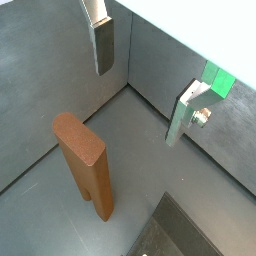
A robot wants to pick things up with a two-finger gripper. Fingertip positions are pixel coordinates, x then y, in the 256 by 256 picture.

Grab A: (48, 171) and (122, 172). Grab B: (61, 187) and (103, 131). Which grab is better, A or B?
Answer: B

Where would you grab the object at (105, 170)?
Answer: [[48, 155], [118, 155]]

